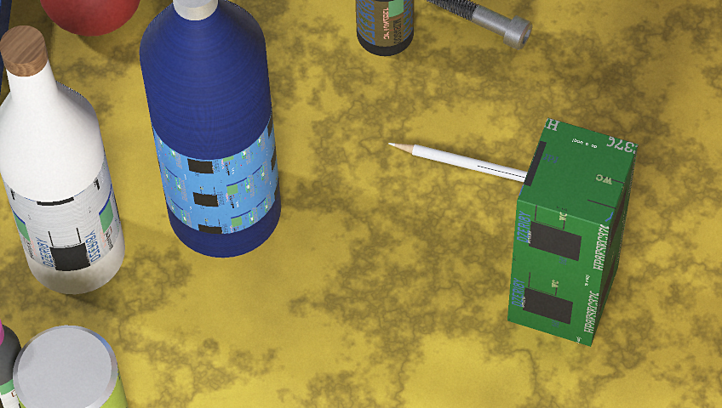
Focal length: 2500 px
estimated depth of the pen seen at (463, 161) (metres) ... 1.94
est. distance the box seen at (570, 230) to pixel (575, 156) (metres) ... 0.05
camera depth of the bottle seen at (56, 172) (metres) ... 1.74
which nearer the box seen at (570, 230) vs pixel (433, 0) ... box seen at (570, 230)
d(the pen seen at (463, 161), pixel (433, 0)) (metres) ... 0.15
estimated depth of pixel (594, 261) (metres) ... 1.75
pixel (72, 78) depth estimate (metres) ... 1.99
